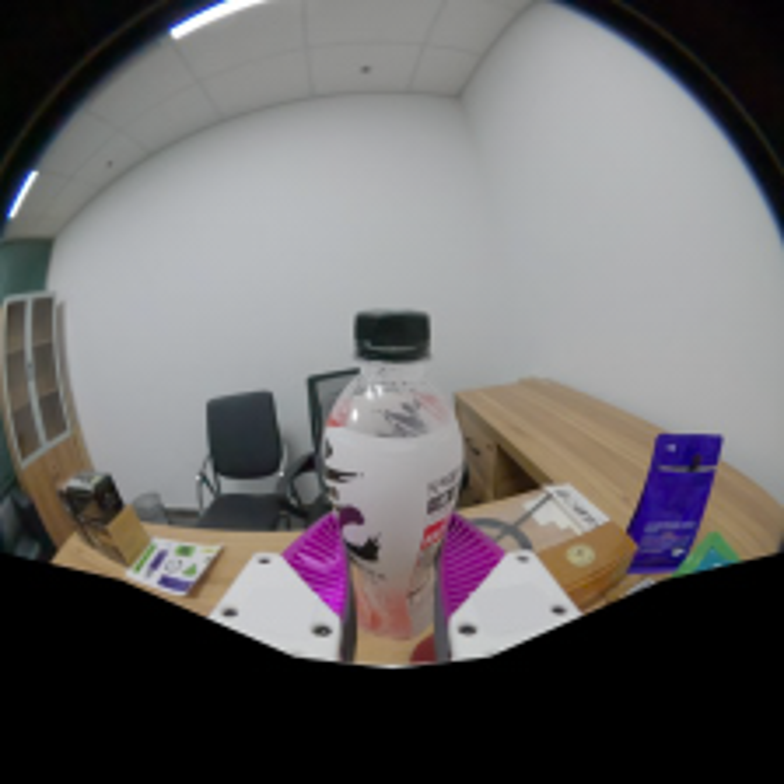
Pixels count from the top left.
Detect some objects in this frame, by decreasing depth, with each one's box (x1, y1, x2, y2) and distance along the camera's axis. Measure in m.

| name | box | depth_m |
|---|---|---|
| trash bin | [133, 494, 172, 525] | 1.274 |
| black office chair | [196, 392, 308, 532] | 1.259 |
| black office chair | [284, 368, 357, 525] | 1.182 |
| wooden desk | [455, 378, 784, 560] | 0.758 |
| wooden desk | [52, 525, 430, 665] | 0.430 |
| white purple booklet | [126, 539, 220, 595] | 0.345 |
| brown box | [539, 522, 637, 609] | 0.231 |

